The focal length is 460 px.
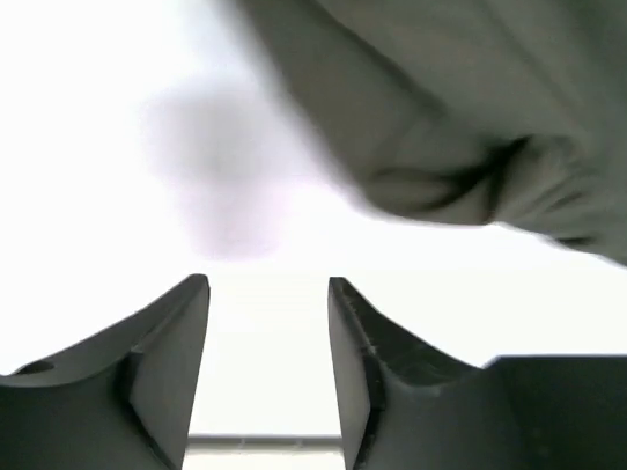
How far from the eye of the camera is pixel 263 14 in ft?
0.562

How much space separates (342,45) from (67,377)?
162mm

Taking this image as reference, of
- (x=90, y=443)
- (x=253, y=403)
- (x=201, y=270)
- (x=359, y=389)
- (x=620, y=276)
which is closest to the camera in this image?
(x=90, y=443)

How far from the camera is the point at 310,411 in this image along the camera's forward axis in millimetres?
375

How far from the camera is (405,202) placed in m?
0.228

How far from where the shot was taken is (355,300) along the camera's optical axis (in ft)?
0.383

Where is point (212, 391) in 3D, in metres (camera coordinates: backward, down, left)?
(-0.341, 0.121, 0.078)

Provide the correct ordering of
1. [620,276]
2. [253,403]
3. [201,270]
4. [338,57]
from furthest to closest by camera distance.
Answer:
1. [253,403]
2. [620,276]
3. [201,270]
4. [338,57]

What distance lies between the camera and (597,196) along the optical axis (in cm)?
23.0

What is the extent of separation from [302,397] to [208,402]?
0.075m

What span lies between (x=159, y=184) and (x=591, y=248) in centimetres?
24.2

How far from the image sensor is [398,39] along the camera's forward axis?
179mm

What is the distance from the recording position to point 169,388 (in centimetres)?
9.9

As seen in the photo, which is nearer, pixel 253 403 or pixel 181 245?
pixel 181 245

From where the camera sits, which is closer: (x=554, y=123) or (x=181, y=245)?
(x=554, y=123)

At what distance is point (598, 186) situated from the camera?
0.743 ft

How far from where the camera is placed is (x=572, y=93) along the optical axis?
0.200 metres

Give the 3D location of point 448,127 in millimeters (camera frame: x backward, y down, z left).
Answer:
(-205, -48, -60)

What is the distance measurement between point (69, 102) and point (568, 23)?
8.35 inches

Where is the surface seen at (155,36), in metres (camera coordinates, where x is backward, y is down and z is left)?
(-0.181, -0.082, 0.065)

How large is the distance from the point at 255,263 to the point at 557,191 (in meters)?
0.162

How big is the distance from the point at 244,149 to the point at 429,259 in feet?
0.438

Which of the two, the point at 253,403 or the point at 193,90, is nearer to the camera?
the point at 193,90
